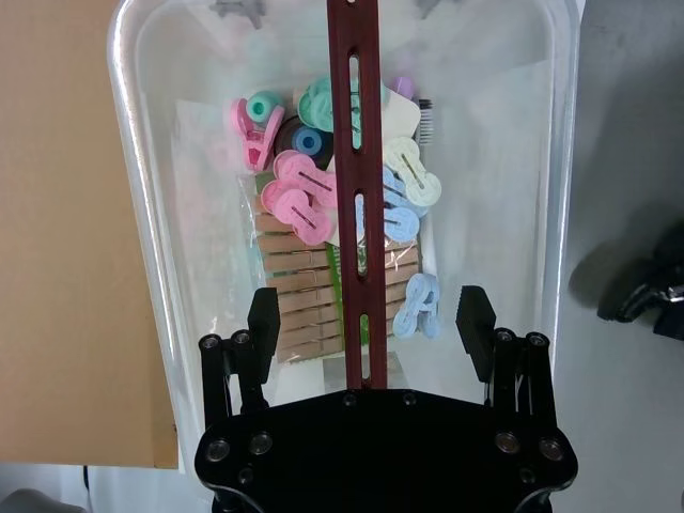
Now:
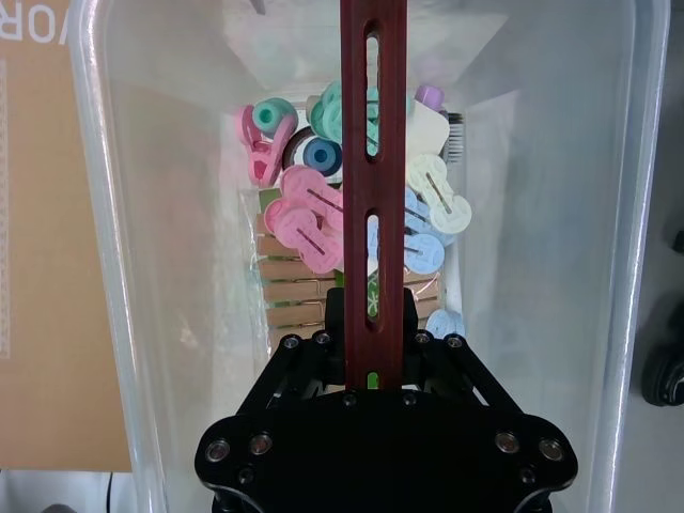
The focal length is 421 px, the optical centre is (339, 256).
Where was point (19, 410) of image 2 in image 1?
out of view
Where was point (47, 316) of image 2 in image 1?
out of view
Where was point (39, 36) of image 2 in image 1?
out of view
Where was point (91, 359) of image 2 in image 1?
[40, 348]
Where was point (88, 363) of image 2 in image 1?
[37, 353]
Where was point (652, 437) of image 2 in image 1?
[655, 402]
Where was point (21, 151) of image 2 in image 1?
out of view
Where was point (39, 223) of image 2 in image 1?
out of view
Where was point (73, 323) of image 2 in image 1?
[13, 307]
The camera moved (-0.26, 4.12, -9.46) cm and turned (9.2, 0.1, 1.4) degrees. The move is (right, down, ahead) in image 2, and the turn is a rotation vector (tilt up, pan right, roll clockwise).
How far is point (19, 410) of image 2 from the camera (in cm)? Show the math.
In image 1: out of view, so can't triangulate
Estimated depth ≈ 47.8 cm
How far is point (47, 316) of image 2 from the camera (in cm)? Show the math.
In image 1: out of view, so can't triangulate
Estimated depth ≈ 46.8 cm
